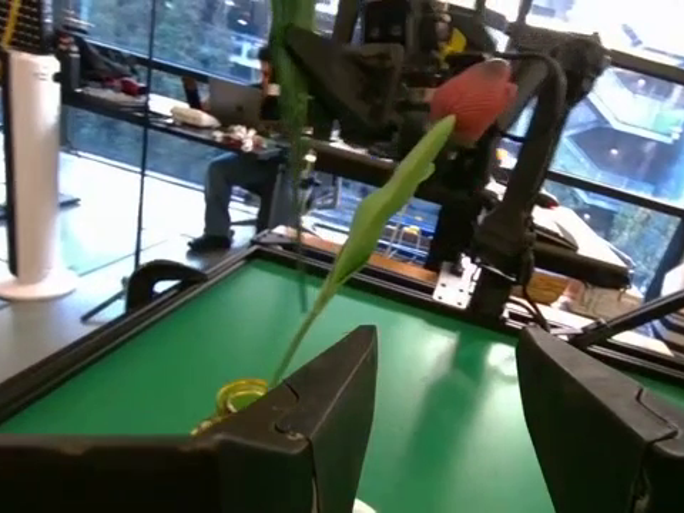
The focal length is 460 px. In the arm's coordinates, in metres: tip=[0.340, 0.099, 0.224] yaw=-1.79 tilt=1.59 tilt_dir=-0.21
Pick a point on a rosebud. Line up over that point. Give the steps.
Rosebud: at (472, 94)
Where the gripper would land: below the picture
Gap right in the picture ~ 0.013 m
Gap up in the picture ~ 0.209 m
Picture right, in the arm's axes = (cos(yaw), sin(yaw)) = (cos(-1.79), sin(-1.79)) = (-0.217, -0.976)
Picture up, in the arm's axes = (-sin(yaw), cos(yaw)) = (0.976, -0.217)
Move = gap right * picture right + gap up * picture up = 0.013 * (-0.217, -0.976) + 0.209 * (0.976, -0.217) = (0.201, -0.058) m
Target = tip + move = (0.340, 0.099) + (0.201, -0.058) = (0.541, 0.041) m
Distance to move = sqrt(0.201**2 + (-0.058)**2) = 0.209 m
Lined up before moving (within 0.02 m)? 0.209 >= 0.02, so no
